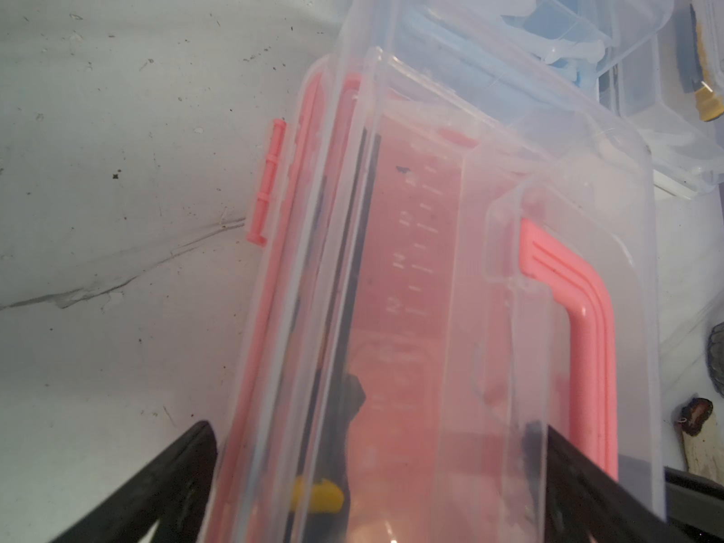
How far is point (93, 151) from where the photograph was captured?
0.162 meters

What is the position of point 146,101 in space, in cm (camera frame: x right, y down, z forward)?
(-12.0, -8.9, 17.4)

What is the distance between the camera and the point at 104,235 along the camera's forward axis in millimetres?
159

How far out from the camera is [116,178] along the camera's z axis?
0.539ft

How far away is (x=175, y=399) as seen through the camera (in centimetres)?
16.1

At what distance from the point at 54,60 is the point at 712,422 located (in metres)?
0.662

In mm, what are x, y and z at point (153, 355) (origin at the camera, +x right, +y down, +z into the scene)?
(-106, 40, 160)

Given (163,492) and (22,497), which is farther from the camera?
(22,497)

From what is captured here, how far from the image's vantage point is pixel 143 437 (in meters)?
0.155

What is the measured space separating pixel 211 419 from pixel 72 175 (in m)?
0.136

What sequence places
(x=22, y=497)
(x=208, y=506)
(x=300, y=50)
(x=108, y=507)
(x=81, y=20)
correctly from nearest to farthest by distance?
1. (x=108, y=507)
2. (x=208, y=506)
3. (x=22, y=497)
4. (x=81, y=20)
5. (x=300, y=50)

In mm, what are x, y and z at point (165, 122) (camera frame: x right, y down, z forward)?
(-111, -79, 176)

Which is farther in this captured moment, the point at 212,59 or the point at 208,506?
the point at 212,59

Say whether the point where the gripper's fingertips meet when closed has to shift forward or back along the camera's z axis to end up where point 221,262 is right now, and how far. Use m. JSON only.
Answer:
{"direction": "forward", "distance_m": 0.081}

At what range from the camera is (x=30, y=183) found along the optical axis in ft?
0.497

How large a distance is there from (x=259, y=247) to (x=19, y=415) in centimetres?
12.3

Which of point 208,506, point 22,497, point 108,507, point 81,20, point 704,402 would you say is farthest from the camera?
point 704,402

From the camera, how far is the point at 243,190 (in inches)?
7.34

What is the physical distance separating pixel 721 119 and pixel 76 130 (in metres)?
0.445

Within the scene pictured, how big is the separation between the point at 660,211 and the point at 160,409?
1.808 feet

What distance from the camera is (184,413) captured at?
16.2 centimetres

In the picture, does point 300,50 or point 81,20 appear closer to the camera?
point 81,20

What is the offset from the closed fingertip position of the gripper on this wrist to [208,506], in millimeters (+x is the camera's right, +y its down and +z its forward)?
(-52, 20, 3)

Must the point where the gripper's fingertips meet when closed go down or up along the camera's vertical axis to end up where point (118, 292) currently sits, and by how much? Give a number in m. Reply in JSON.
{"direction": "up", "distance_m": 0.039}

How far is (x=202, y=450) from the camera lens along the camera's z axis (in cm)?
9.1

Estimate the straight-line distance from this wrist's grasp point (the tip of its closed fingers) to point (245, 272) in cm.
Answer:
12.2
